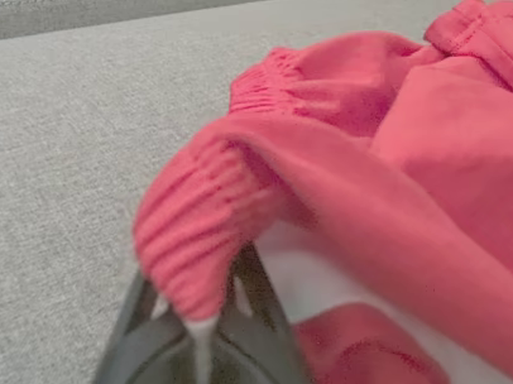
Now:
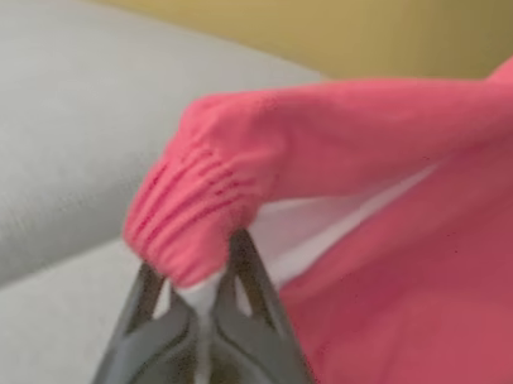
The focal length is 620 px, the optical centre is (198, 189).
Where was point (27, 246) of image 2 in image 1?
[9, 27]
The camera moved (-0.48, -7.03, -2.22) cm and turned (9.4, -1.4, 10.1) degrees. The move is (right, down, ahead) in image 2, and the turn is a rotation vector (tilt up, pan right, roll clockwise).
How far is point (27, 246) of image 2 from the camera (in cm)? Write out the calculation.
Same point in image 1: (9, 27)
Lens distortion: small
Without the rotation = (9, 27) rotated by (-9.4, 1.4, -10.1) degrees = (14, 165)
Parallax in y = 165 − 246 = -81 px
Pixels from centre = 165 − 189 = -24 px
Depth = (focal length × move down − pixels from centre × move ahead) ÷ parallax = (620 × (-7.03) − (-24) × (-2.22)) ÷ (-81) = (-4358.6 − 53.28) ÷ (-81) = -4411.88 ÷ (-81) = 54.5 cm
